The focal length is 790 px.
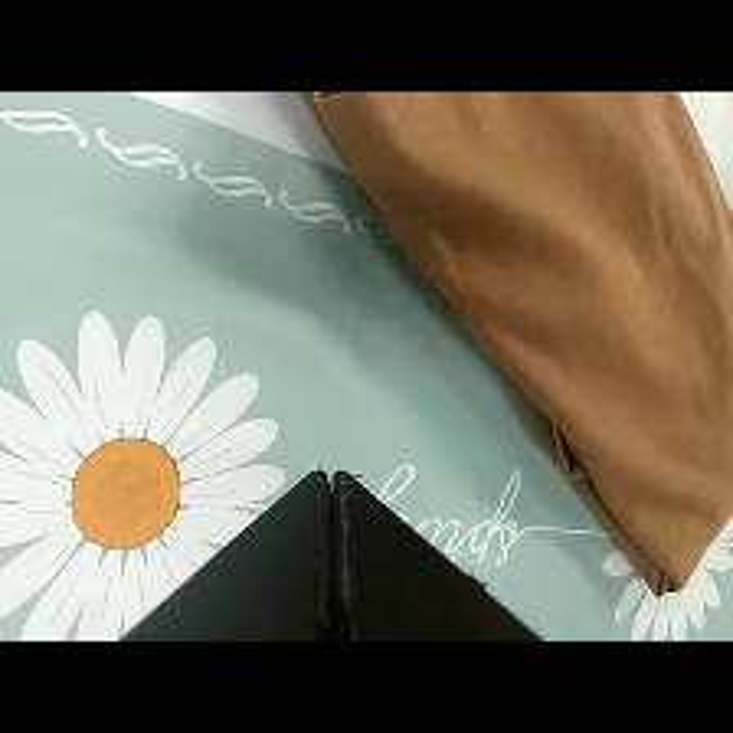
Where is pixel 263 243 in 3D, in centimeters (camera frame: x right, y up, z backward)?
(-2.9, 5.0, -29.0)

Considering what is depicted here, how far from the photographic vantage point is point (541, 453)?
0.374 m

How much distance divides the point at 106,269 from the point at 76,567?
0.097 m

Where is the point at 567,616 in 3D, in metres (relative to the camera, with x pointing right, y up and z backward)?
(0.111, -0.117, -0.387)

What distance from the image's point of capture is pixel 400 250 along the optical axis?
1.068ft

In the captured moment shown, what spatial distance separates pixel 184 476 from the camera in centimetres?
27.4

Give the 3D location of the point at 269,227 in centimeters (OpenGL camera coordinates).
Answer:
(-2.7, 5.6, -29.2)

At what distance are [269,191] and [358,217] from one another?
0.131 ft

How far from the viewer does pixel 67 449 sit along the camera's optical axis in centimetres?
25.2

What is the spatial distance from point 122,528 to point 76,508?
0.056 ft

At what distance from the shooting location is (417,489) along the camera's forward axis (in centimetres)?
33.2

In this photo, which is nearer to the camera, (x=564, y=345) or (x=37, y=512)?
(x=37, y=512)

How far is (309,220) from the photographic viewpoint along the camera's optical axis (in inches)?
11.85

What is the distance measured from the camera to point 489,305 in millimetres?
326

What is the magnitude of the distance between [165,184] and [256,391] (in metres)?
0.079

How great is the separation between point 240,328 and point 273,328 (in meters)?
0.013

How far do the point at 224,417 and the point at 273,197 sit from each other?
8.3 centimetres

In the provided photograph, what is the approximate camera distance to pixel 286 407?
0.297m

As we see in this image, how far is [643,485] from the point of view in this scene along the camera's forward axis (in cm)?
38.1
